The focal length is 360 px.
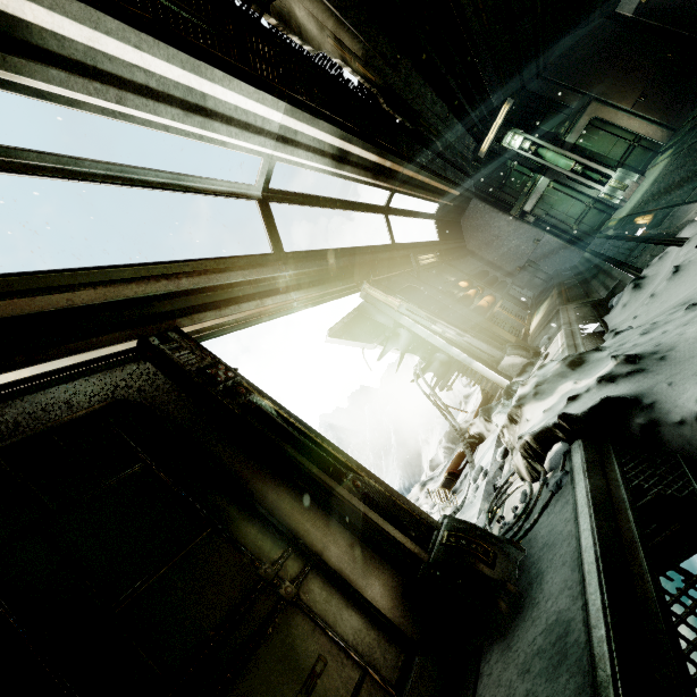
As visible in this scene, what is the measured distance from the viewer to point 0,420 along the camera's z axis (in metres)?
1.84

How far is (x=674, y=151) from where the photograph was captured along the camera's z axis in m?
7.98

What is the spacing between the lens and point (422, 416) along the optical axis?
18.8 metres

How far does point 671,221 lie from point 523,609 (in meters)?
5.63

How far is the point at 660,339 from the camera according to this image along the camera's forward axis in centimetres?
242

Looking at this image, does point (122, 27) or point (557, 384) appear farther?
point (557, 384)

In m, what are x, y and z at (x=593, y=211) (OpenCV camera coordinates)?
(7.61, -4.24, 11.23)

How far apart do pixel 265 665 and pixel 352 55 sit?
6229mm

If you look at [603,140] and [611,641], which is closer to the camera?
[611,641]

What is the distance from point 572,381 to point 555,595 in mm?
1714

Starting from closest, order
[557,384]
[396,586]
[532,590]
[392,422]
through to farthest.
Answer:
[532,590] < [396,586] < [557,384] < [392,422]

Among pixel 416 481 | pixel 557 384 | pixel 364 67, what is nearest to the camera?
pixel 557 384

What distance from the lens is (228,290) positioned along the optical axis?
341cm

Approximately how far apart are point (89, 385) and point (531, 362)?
4.92m

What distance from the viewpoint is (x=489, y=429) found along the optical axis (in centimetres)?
468

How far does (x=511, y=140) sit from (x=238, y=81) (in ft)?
36.0

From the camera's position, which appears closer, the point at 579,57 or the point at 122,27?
the point at 122,27

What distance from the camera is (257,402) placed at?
2505 mm

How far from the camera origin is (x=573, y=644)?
47.8 inches

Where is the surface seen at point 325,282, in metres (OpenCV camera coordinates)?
(-0.30, -0.88, 4.83)

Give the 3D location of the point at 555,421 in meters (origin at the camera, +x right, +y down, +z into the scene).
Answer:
(1.34, 0.47, 2.31)

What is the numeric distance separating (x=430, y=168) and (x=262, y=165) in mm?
5314

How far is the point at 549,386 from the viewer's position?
292 centimetres
